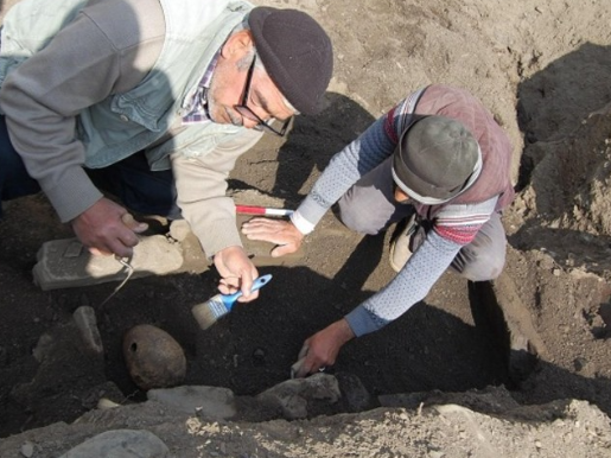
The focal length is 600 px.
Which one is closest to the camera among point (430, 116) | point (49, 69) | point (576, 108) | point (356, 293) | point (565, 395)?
point (49, 69)

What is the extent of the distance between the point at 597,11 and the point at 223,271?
13.1 ft

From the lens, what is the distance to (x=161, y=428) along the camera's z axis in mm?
1914

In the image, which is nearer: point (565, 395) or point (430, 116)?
point (430, 116)

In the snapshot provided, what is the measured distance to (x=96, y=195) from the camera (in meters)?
2.21

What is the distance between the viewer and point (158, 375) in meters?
2.52

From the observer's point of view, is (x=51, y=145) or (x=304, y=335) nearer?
(x=51, y=145)

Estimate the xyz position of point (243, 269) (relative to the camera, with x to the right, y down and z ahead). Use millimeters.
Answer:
(-274, 182, 2667)

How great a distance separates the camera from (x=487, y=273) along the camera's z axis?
321 centimetres

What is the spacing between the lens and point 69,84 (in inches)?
78.4

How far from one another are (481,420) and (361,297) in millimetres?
1259

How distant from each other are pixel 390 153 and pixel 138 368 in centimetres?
154

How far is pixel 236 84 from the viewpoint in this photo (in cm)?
207

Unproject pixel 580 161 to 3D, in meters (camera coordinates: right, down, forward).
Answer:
(1.80, -0.44, 3.86)

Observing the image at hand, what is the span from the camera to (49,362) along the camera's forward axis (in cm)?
253

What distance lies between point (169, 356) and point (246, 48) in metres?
1.32

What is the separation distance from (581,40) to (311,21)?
361cm

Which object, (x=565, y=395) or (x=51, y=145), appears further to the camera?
(x=565, y=395)

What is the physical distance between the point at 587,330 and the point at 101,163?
257 centimetres

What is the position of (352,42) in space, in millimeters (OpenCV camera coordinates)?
(357, -1403, 4478)

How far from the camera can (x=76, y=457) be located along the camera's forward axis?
5.47 ft

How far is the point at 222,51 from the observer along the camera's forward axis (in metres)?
2.06

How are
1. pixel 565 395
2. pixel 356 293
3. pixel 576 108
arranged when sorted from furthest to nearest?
pixel 576 108 > pixel 356 293 > pixel 565 395
